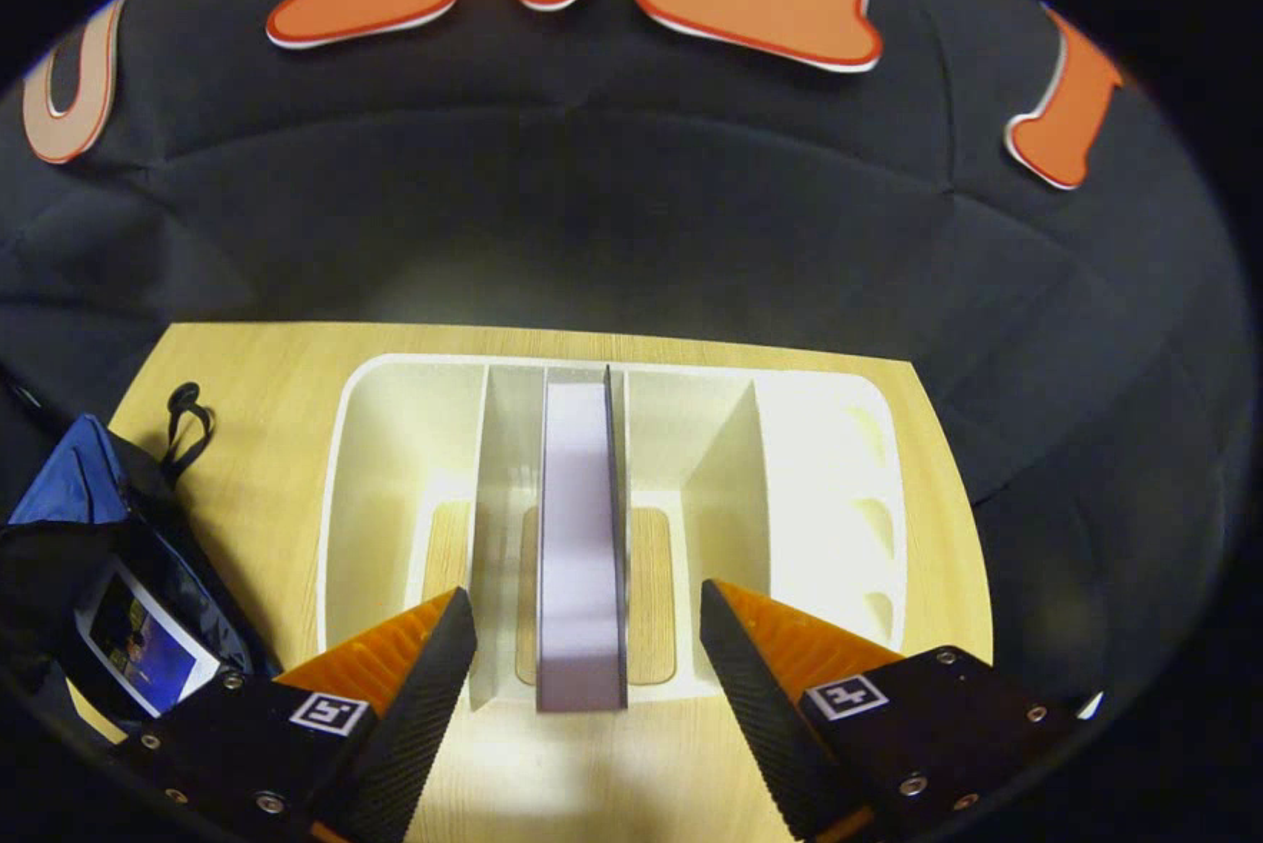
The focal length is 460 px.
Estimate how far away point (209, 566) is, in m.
0.335
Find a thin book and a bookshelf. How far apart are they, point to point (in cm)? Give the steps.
Thin book: at (580, 547), depth ≈ 15.9 cm
Bookshelf: at (821, 444), depth ≈ 26.6 cm
Difference in the image plane ≈ 16.2 cm
Depth difference = 26.6 − 15.9 = 10.7 cm
Straight-line distance = √(difference in the image plane² + depth difference²) = √(16.2² + 10.7²) = 19.4 cm
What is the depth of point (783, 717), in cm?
6.6
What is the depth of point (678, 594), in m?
0.359
